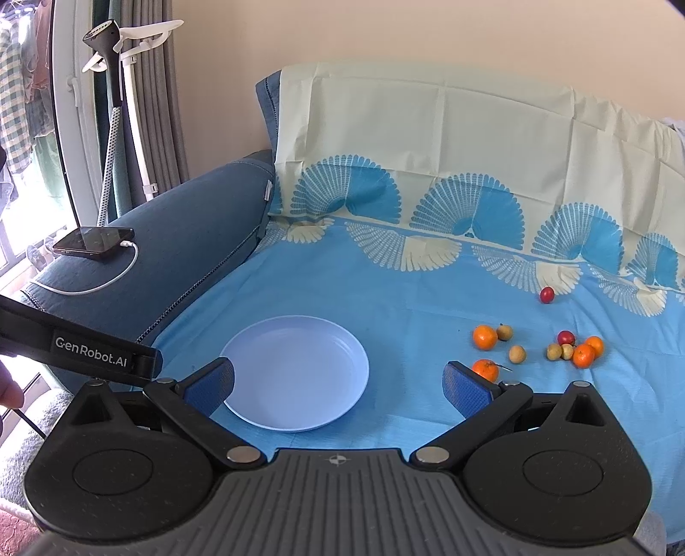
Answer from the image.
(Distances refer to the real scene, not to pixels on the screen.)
The estimated distance from the spot at (x=286, y=247) to the spot at (x=563, y=223) is 63.5 centimeters.
Seen from the camera, the spot at (x=286, y=247) lies at a depth of 66.0 centimeters.
The photo places the spot at (x=164, y=343) at a depth of 43.6 centimeters.
From the camera's viewpoint, the farther of the spot at (x=400, y=143) and the spot at (x=80, y=237) is the spot at (x=400, y=143).
Between the spot at (x=227, y=200) and the spot at (x=254, y=406), the nearer to the camera turns out to be the spot at (x=254, y=406).
The distance of the spot at (x=80, y=237) from the spot at (x=227, y=200) is about 30.6 centimeters.
Relative to the camera, the spot at (x=563, y=223) sits at a depth of 60.1 centimeters.
